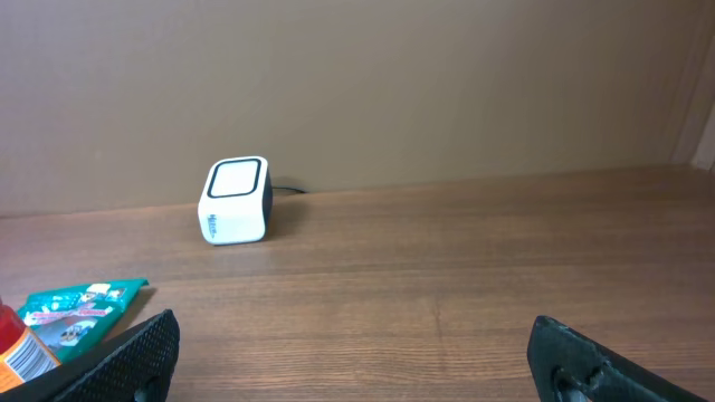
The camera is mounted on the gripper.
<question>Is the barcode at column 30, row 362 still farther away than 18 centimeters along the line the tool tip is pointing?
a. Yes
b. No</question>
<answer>b. No</answer>
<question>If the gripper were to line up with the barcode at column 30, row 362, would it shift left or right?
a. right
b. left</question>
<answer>b. left</answer>
